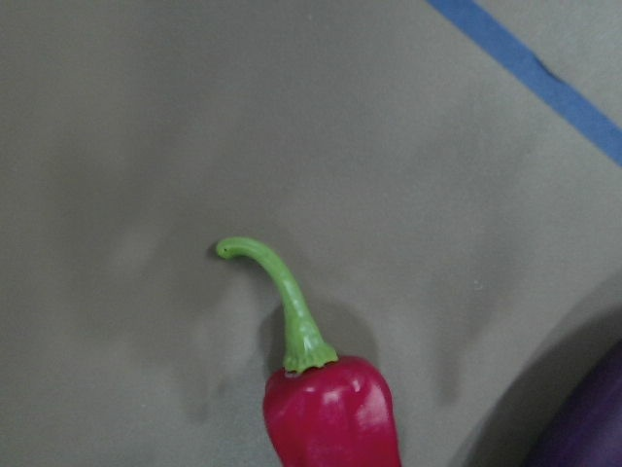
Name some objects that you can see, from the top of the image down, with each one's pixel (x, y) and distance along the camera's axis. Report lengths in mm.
blue tape strip: [472, 19], 152 mm
red pepper: [322, 409], 140 mm

